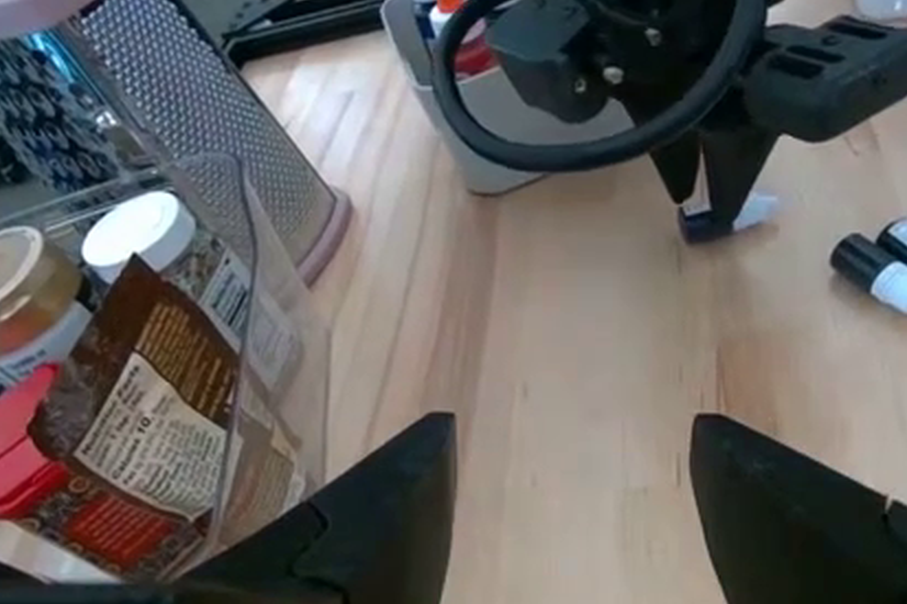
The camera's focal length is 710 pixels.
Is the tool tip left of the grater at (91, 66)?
No.
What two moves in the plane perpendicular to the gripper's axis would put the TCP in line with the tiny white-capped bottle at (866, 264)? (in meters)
Aligning the claw with the tiny white-capped bottle at (866, 264) in the gripper frame takes 0.138 meters to the right and 0.022 meters down.
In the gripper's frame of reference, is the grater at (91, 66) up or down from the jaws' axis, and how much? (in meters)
The TCP, moving up or down in the gripper's frame to center on the grater at (91, 66), needs to go 0.057 meters up.
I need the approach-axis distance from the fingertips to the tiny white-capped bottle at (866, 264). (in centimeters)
19.4 centimeters forward.
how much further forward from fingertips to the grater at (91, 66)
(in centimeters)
Close to 23.3 centimeters.
